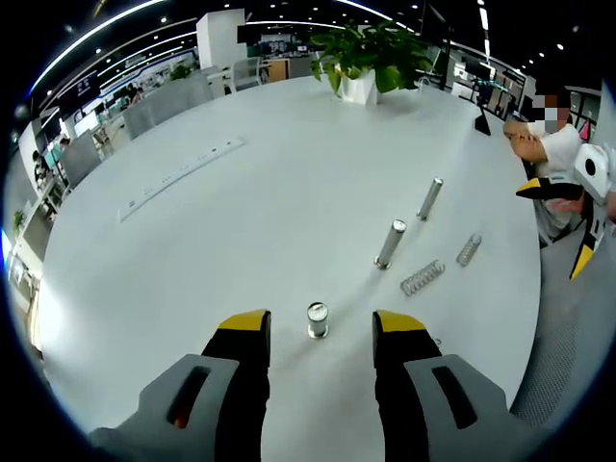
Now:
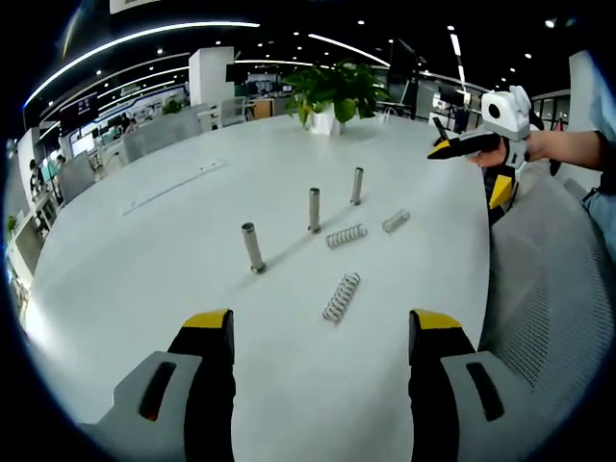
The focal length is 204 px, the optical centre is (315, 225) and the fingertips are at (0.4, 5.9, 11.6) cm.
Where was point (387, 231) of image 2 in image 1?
[462, 264]
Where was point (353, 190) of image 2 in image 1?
[424, 203]
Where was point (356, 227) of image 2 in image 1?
[432, 264]
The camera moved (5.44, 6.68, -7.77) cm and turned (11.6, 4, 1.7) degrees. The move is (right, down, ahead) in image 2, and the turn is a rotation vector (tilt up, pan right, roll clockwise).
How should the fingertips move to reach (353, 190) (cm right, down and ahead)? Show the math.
Same point in image 1: (424, 203)
Lens distortion: too large to triangulate
Estimated depth: about 30.0 cm
Right of the camera: about 5.7 cm
Down from the camera: about -5.3 cm
From the fingertips = (right, down, depth) - fingertips = (5.7, -5.3, 30.0) - (0.4, 5.9, 11.6) = (5.3, -11.2, 18.4) cm
If I closed now, would that point be between the fingertips? no
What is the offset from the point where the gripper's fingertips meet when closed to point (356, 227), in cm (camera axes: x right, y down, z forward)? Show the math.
Same point in image 1: (432, 264)
Lens distortion: noticeable, but triangulation still works here
With the camera's turn undone = (432, 264) rotated by (-11.6, -4, -1.7) degrees = (422, 303)
Shift in y = 303 - 227 = 76 px
Pixels from centre = 303 - 225 = 78 px
Depth = (focal length * move down - pixels from centre * move ahead) / shift = (204 * 6.68 - 78 * (-7.77)) / 76 = (1362.72 - (-606.06)) / 76 = 1968.78 / 76 = 25.9 cm
Right of the camera = (x - centre x) * depth / focal length = (356 - 315) * 25.9 / 204 = 5.2 cm
Down from the camera = (y - centre y) * depth / focal length = (227 - 225) * 25.9 / 204 = 0.3 cm
From the fingertips = (right, down, depth) - fingertips = (5.2, 0.3, 25.9) - (0.4, 5.9, 11.6) = (4.8, -5.6, 14.3) cm
If I closed now, would that point be between the fingertips? no
